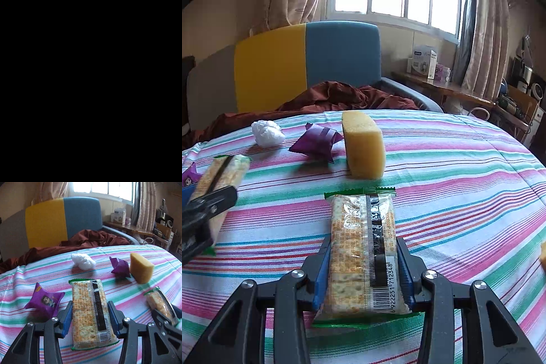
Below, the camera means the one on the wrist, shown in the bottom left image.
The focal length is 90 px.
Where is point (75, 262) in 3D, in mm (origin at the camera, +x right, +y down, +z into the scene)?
(-39, -29, 219)

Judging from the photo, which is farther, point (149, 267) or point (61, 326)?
point (149, 267)

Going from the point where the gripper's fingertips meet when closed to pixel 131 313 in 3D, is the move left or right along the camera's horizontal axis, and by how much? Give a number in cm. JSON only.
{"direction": "right", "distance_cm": 7.5}

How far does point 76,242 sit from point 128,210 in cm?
134.3

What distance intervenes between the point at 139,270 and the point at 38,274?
266 mm

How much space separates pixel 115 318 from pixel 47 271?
211mm

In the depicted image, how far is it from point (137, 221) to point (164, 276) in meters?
1.391

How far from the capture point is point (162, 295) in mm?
130

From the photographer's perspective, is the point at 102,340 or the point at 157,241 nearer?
the point at 102,340

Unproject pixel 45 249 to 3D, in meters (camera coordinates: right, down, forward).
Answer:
(-0.178, -0.096, 0.300)

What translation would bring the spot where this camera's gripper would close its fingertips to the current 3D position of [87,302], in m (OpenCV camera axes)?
(-0.004, -0.007, -0.019)

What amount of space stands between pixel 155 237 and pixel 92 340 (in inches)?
69.61

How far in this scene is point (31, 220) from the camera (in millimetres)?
528

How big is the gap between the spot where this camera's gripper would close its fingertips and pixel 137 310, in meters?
0.093

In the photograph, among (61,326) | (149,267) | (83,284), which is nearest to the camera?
(61,326)

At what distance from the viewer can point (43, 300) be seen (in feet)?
0.381

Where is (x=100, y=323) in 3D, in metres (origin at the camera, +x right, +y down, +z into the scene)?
(0.012, 0.058, 0.088)

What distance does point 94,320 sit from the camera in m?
0.091

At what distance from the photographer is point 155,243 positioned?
132.0 cm

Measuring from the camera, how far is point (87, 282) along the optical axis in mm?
131

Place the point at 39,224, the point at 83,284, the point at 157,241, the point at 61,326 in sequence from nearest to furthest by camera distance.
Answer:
the point at 61,326 < the point at 83,284 < the point at 39,224 < the point at 157,241

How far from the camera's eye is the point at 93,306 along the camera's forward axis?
10.4cm

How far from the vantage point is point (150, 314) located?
0.125 meters

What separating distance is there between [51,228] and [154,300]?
0.832 m

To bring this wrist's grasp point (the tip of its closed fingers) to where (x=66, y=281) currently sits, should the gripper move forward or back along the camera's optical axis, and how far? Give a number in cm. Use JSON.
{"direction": "forward", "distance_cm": 6.6}

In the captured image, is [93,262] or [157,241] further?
[157,241]

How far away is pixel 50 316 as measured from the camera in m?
0.112
